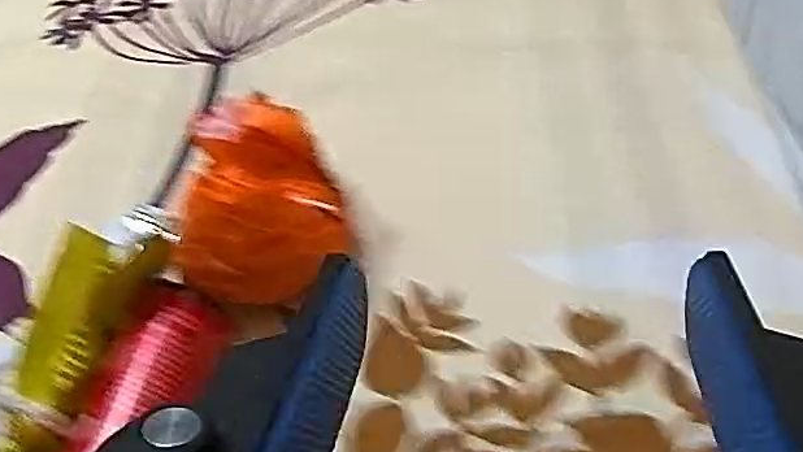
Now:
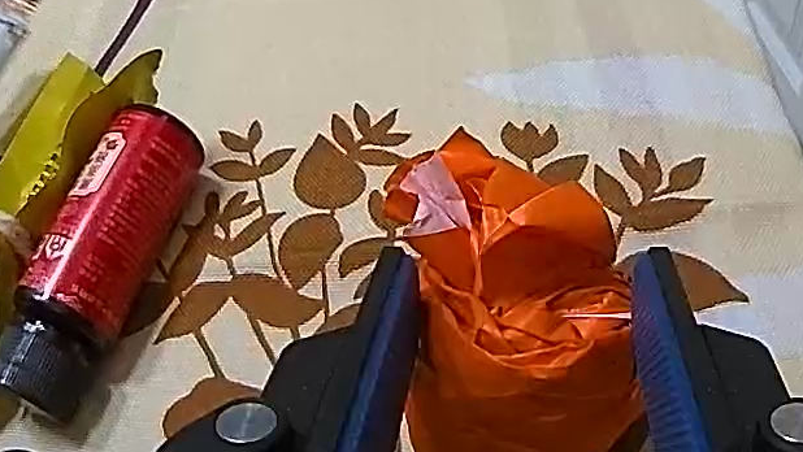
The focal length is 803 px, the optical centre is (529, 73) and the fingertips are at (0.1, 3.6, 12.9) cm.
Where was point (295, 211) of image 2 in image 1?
[359, 396]
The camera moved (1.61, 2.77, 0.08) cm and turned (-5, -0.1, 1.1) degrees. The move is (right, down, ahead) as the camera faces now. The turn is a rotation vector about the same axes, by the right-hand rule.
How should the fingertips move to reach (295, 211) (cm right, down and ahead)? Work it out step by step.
Match in image 1: (359, 396)
Lens distortion: too large to triangulate
Estimated depth ≈ 17.1 cm
Right of the camera ≈ -5.2 cm
Down from the camera ≈ 3.1 cm
From the fingertips = (right, down, depth) - fingertips = (-5.2, 3.1, 17.1) - (0.1, 3.6, 12.9) = (-5.3, -0.5, 4.2) cm
If I closed now, would that point be between the fingertips? no
